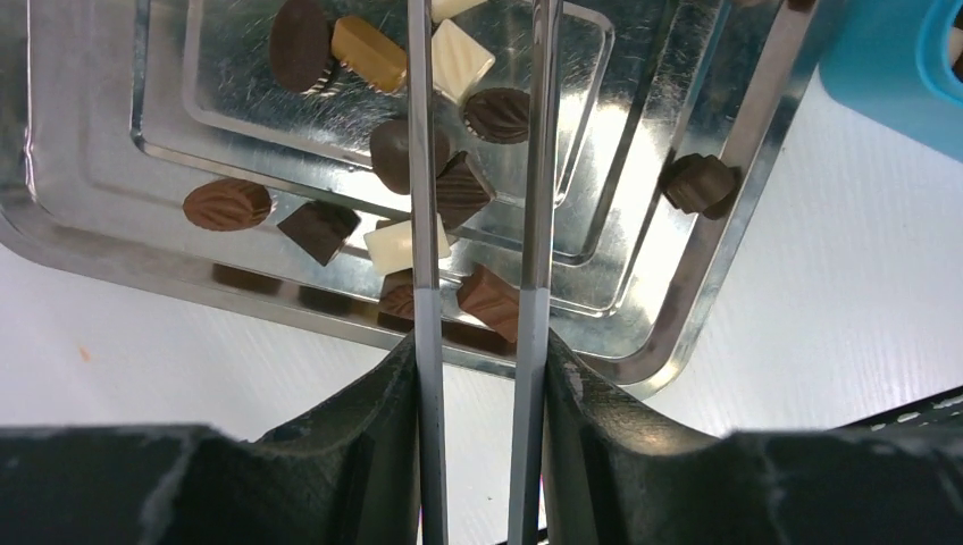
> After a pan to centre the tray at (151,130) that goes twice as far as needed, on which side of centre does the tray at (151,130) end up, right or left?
right
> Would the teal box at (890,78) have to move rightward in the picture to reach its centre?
no
